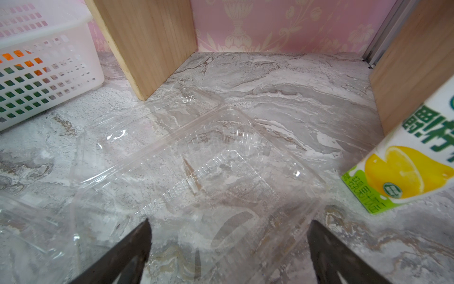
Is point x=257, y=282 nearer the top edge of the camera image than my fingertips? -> No.
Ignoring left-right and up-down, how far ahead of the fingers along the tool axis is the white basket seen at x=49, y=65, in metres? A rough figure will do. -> Measured along the approach axis, the fingertips are short of the white basket seen at x=49, y=65 by 0.19 m.
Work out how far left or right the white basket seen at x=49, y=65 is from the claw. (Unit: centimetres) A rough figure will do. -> Laterally, the white basket seen at x=49, y=65 lies away from the gripper tips by 26 cm left.
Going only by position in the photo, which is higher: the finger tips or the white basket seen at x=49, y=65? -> In the photo, the white basket seen at x=49, y=65 appears higher than the finger tips.
